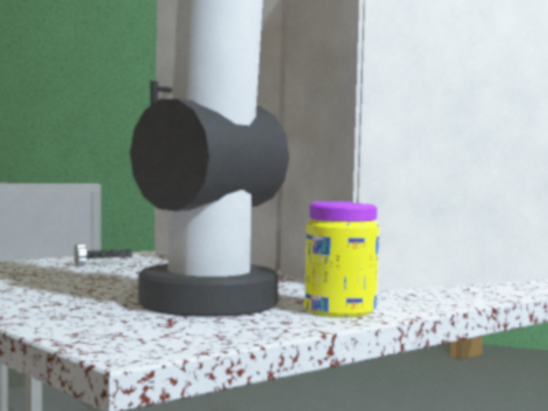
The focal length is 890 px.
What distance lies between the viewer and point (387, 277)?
1.001 m

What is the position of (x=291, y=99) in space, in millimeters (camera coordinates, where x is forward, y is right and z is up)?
(1103, 22, 131)

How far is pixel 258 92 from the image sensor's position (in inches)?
44.65

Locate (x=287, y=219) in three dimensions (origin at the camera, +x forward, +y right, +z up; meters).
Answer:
(1.116, 0.017, -0.018)

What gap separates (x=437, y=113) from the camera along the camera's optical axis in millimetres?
1017

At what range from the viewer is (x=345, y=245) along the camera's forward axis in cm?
82.9

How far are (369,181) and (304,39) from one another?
0.206 m

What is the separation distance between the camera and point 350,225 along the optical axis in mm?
831

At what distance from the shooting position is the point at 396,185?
99.8 centimetres

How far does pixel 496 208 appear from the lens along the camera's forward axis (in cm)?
106.9

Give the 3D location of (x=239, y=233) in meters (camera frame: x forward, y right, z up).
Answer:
(0.866, -0.033, -0.027)

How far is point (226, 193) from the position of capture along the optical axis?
85.2cm

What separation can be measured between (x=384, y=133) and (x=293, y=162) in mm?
152

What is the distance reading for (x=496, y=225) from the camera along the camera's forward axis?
1071mm
